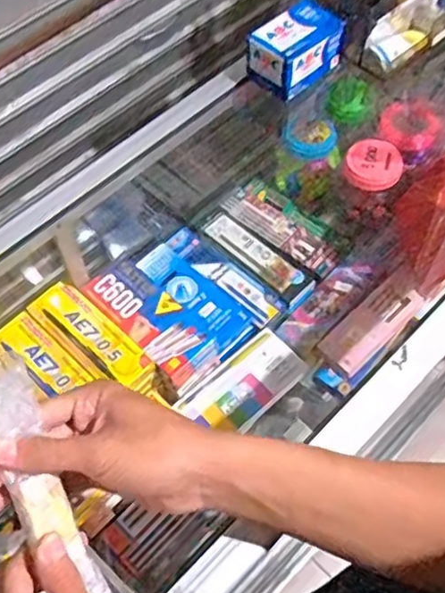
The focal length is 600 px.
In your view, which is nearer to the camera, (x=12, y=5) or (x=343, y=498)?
(x=343, y=498)

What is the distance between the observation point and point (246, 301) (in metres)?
0.747

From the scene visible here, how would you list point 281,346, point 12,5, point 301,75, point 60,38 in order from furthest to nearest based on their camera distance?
point 60,38, point 12,5, point 281,346, point 301,75

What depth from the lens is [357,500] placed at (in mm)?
379

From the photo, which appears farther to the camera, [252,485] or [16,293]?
[16,293]

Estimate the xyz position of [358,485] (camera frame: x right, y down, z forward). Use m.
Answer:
(0.086, 0.119, 0.383)

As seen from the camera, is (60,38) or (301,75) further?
(60,38)

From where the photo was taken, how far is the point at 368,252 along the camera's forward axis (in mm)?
809

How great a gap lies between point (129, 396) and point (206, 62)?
905mm

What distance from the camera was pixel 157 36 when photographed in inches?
41.12

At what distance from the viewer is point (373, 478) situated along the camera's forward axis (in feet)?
1.270

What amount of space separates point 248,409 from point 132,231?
279mm

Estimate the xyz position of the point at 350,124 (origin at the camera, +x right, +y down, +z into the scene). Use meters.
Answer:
(0.170, -0.229, 0.818)

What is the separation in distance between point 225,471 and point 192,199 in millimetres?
523

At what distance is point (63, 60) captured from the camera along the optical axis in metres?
0.933

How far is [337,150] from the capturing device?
32.06 inches

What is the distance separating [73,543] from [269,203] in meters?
0.584

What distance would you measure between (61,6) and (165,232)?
374mm

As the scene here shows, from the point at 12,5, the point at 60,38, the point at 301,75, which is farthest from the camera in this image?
the point at 60,38

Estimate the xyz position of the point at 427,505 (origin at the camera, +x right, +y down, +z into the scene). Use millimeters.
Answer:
(128, 131, 384)

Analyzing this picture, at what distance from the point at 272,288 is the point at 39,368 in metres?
0.301

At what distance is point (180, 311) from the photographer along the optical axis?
0.675m

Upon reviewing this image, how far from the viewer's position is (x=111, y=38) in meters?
0.976
